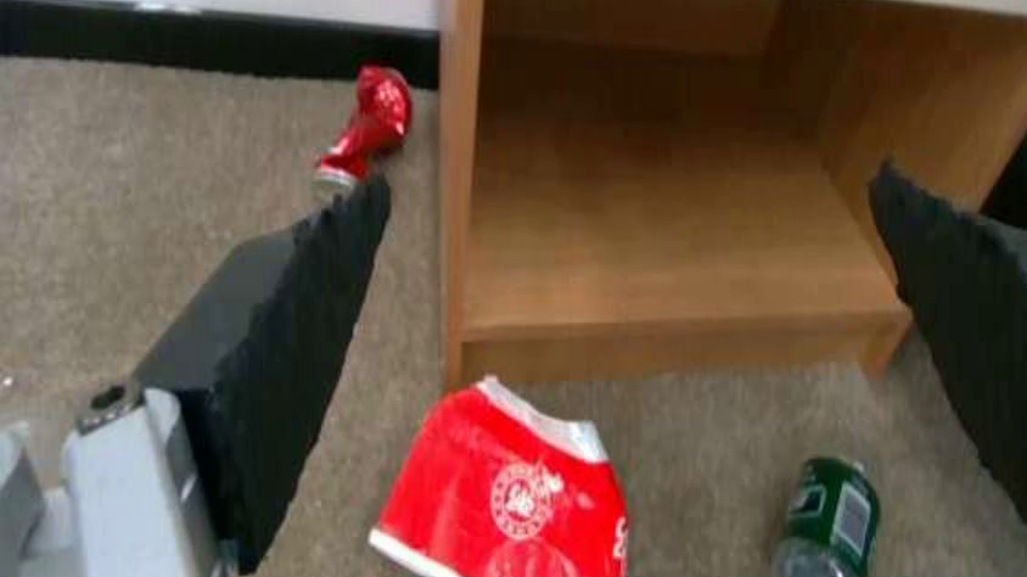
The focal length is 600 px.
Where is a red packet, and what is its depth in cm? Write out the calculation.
Pixel: (505, 496)
Edge pixels: (409, 454), (625, 555)
Span in the image = √((625 − 409)² + (555 − 454)²) = 238 px
Actual span ≈ 15.4 cm
Depth = focal length × actual span ÷ span in the image = 600 × 15.4 ÷ 238 = 38.8 cm
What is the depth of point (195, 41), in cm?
60.5
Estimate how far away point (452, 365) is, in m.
0.43
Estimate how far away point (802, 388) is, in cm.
53.2
